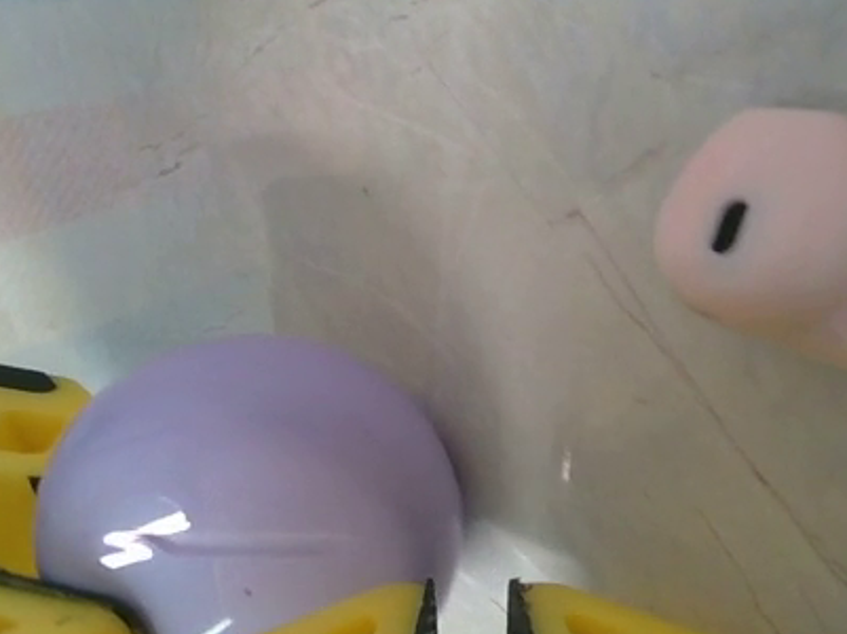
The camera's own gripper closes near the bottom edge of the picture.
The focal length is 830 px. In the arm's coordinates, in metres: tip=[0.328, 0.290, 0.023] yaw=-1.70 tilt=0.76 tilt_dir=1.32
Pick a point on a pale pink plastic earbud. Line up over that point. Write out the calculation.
Pale pink plastic earbud: at (774, 216)
Going straight down, the gripper lands at: (536, 575)
Gap right in the picture ≈ 0.029 m
Gap up in the picture ≈ 0.053 m
Picture right, in the arm's axes = (cos(yaw), sin(yaw)) = (cos(-1.70), sin(-1.70)) = (-0.129, -0.992)
Picture up, in the arm's axes = (-sin(yaw), cos(yaw)) = (0.992, -0.129)
Move = gap right * picture right + gap up * picture up = 0.029 * (-0.129, -0.992) + 0.053 * (0.992, -0.129) = (0.049, -0.036) m
Goal = tip + move = (0.328, 0.290) + (0.049, -0.036) = (0.377, 0.254) m
Distance to move = sqrt(0.049^2 + (-0.036)^2) = 0.061 m
Lined up to begin with (within 0.02 m)? 0.061 >= 0.02, so no
